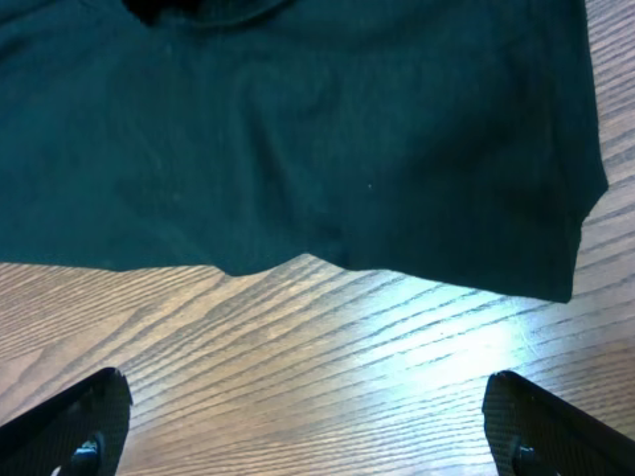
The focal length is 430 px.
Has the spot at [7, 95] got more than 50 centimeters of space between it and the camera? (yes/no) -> No.
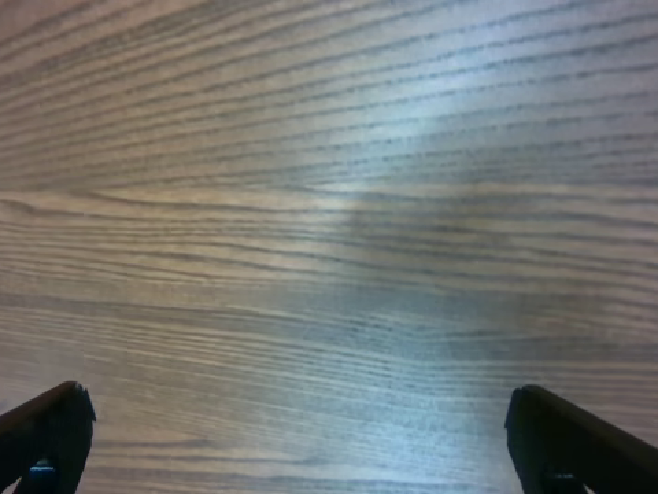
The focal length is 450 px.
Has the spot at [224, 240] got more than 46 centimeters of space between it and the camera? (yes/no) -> No.
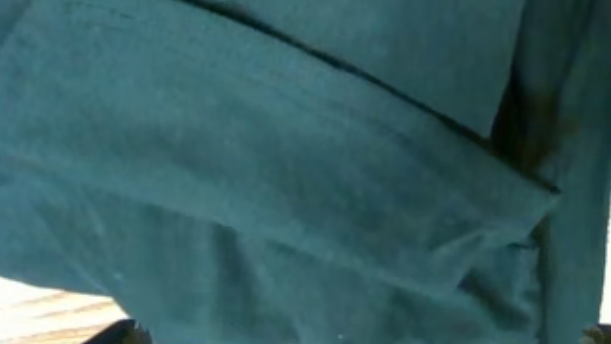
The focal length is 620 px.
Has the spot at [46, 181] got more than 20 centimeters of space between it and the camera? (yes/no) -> Yes.
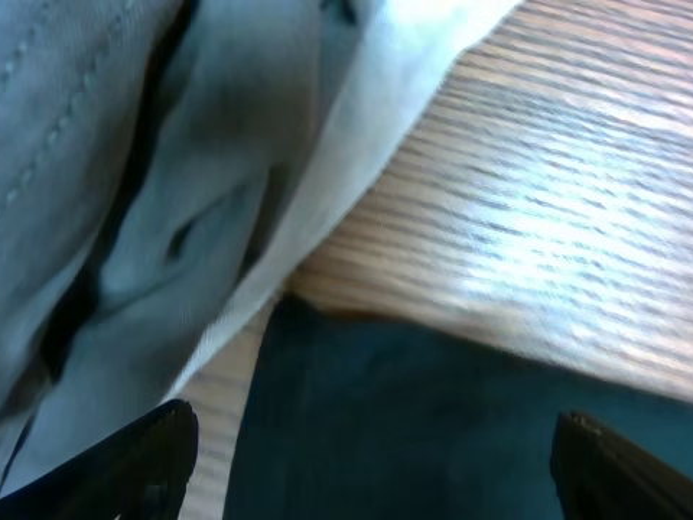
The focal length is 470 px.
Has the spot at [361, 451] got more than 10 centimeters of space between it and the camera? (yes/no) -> Yes.
